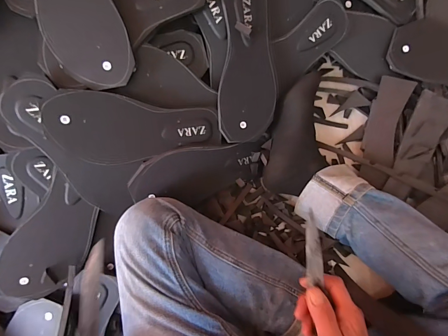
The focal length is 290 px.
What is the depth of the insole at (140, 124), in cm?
44.1
